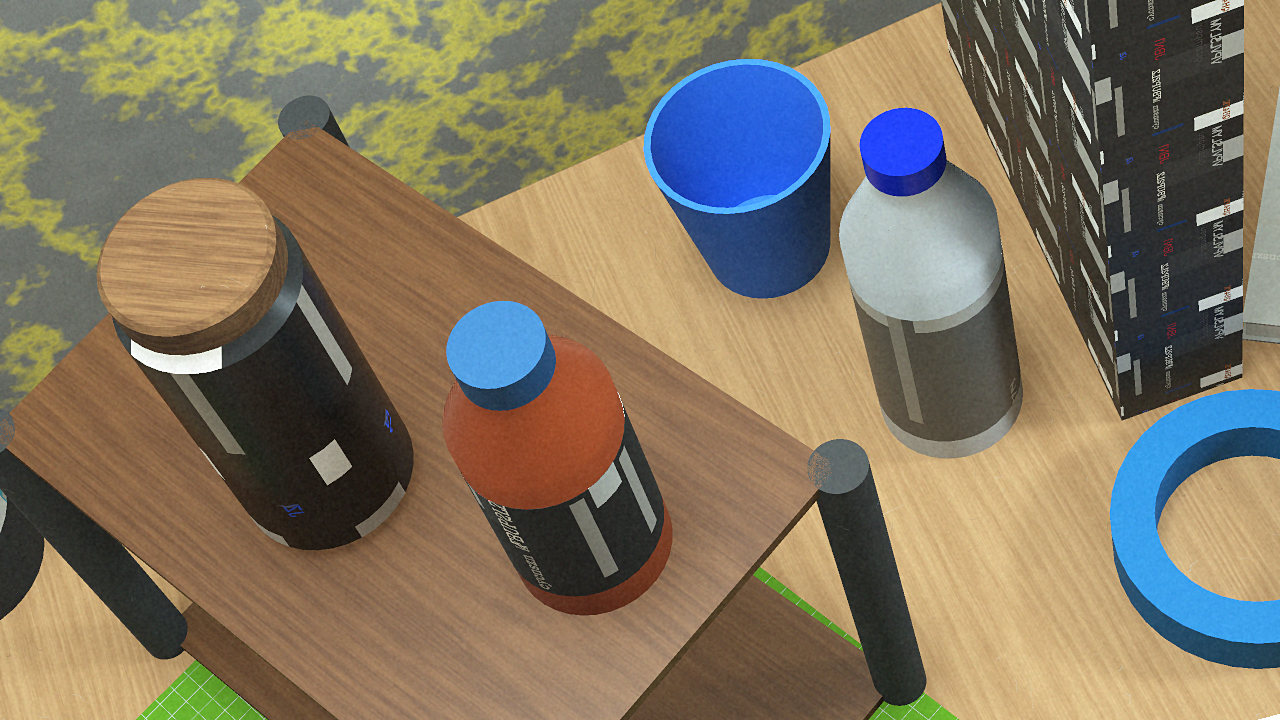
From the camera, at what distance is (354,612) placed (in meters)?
0.83

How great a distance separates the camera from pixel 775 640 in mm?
988

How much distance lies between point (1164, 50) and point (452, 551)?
29.2 centimetres

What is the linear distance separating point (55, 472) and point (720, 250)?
0.30 m

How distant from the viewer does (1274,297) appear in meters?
1.01

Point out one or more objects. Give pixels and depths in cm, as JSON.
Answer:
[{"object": "bottle", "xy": [930, 291], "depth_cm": 91.1}]

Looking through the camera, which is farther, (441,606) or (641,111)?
(641,111)

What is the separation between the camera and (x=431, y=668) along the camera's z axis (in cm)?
81.4

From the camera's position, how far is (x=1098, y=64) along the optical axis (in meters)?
0.81

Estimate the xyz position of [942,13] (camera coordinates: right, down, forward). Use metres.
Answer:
(0.140, -0.161, 1.139)

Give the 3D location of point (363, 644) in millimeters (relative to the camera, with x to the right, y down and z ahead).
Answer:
(-93, 96, 824)

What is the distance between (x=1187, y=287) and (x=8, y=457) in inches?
17.63

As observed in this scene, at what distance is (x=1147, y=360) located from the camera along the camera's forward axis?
0.98 meters

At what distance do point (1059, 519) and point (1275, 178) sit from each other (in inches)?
7.02

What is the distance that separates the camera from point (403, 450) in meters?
0.84

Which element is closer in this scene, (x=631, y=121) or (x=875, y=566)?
(x=875, y=566)

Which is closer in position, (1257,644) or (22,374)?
(1257,644)

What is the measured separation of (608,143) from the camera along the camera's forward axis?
1.47 meters
